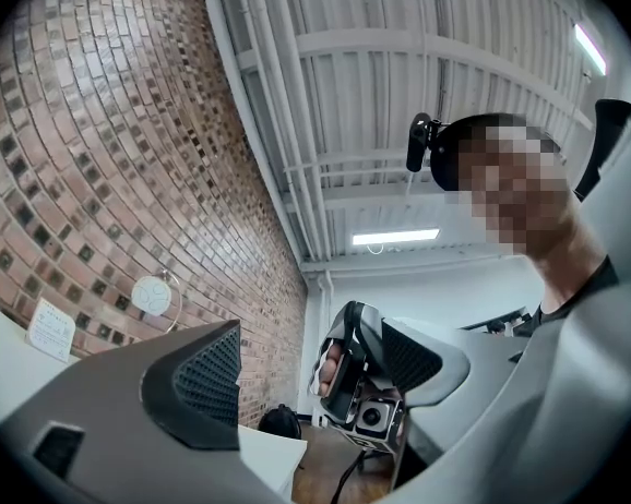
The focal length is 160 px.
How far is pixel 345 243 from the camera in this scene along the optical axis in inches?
122.07

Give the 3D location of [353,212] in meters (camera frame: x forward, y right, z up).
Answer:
(2.488, 0.591, 0.621)

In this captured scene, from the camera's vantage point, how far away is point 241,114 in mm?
996

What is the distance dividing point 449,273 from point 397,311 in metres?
1.493

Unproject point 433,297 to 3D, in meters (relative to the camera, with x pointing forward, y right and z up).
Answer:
(2.788, 2.296, -0.921)

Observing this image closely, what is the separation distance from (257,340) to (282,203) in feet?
5.104

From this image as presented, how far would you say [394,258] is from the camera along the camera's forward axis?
3.006m

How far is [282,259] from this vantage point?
2.011 m

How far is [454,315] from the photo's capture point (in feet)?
8.215

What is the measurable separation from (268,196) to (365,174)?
4.253ft

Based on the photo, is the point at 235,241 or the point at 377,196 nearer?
the point at 235,241

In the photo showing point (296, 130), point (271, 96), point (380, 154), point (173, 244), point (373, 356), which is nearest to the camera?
point (373, 356)

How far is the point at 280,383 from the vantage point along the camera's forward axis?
1.672 meters

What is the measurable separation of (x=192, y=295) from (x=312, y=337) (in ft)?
8.501

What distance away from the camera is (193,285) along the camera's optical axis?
0.709 meters

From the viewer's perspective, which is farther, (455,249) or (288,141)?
(455,249)

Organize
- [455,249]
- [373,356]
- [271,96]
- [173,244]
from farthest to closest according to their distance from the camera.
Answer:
[455,249] > [271,96] > [173,244] > [373,356]

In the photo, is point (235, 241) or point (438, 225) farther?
point (438, 225)

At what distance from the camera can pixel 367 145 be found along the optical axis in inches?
65.26

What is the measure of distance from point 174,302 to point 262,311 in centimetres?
92.2

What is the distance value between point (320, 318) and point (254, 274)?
1907mm

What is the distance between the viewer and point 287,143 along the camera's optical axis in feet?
4.396

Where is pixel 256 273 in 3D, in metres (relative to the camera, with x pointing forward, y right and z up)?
(1.362, -0.507, -0.187)
